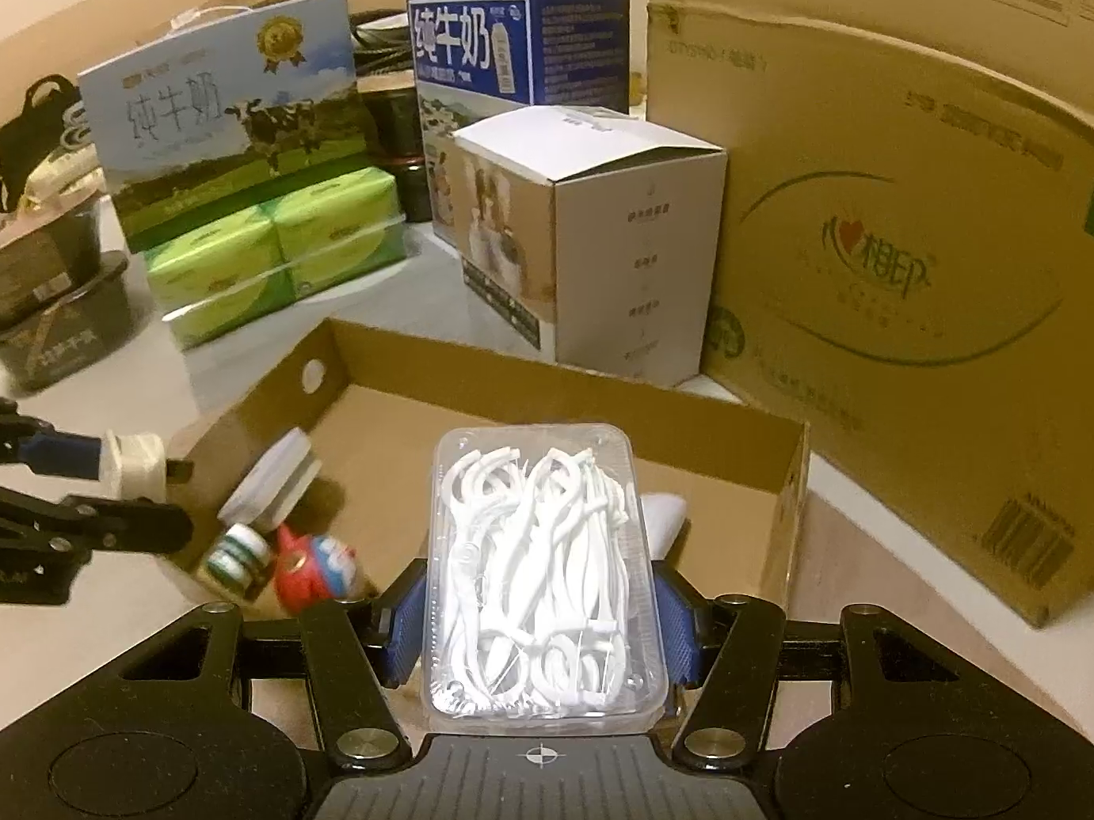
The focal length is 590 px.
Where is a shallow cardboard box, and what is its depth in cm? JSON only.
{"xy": [376, 413], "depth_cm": 42.4}
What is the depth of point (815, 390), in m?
0.36
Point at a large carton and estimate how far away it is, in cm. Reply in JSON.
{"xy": [583, 217], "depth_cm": 30.1}
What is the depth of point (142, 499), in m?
0.17
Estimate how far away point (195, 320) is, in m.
0.49
